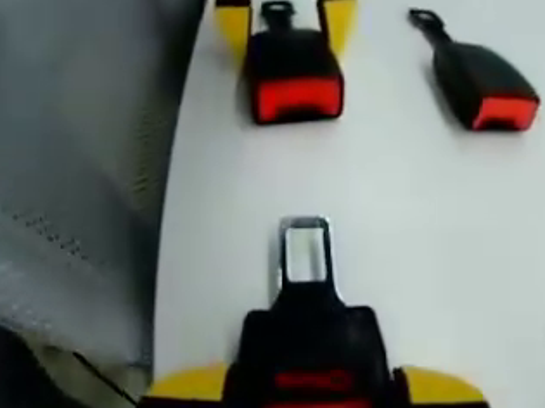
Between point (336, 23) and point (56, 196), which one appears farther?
point (336, 23)

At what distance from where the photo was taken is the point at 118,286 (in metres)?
0.144

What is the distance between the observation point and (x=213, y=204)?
0.561 ft

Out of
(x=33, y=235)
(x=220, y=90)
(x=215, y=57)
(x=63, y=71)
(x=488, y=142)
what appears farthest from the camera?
(x=215, y=57)

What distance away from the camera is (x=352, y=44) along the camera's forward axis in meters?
0.246

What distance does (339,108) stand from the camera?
0.189 metres

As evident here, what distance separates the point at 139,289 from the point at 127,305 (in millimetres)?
12

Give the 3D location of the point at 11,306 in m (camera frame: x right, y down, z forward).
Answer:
(-0.084, 0.032, 0.092)

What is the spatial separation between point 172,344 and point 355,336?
7.2 centimetres

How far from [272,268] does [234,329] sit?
30mm

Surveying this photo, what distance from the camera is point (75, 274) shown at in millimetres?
124

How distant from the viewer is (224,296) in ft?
0.478

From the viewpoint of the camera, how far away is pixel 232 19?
19.3cm

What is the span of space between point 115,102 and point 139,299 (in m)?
0.113

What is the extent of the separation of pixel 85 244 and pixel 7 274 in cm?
4.3

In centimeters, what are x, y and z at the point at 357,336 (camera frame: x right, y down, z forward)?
(2.7, 4.3, 11.2)

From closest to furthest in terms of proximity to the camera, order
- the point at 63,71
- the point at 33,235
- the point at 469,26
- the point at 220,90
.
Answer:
the point at 33,235, the point at 63,71, the point at 220,90, the point at 469,26

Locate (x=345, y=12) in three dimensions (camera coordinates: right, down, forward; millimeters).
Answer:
(41, -114, 194)

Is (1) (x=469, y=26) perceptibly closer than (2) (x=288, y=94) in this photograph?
No

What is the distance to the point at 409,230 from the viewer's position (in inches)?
6.22

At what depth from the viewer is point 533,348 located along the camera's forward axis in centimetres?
12.1

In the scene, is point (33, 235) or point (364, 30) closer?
point (33, 235)

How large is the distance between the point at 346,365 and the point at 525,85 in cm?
18.9
